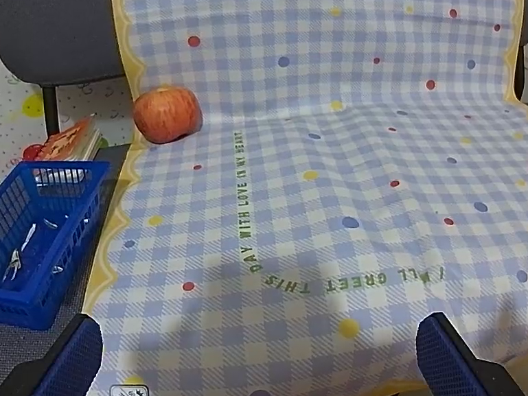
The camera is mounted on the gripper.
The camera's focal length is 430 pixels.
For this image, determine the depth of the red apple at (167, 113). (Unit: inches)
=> I'd estimate 19.1 inches.
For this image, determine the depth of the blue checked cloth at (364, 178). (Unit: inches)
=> I'd estimate 16.0 inches.
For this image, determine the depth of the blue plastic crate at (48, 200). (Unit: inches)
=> I'd estimate 15.7 inches.
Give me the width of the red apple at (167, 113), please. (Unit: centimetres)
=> 8.0 centimetres
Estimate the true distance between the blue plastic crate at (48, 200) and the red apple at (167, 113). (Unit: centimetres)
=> That's roughly 17.2 centimetres.
